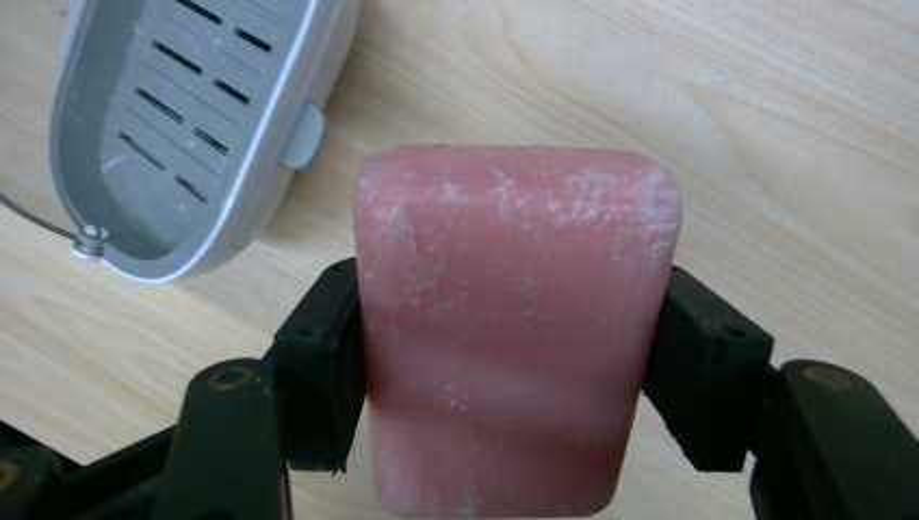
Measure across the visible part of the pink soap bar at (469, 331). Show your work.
Actual size ~ 4.9 cm
Endpoints: (365, 331), (651, 331)
Size in the image = 651 - 365 = 286 px
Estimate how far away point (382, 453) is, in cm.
8.9
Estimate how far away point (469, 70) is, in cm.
16.8
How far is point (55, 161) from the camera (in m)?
0.15
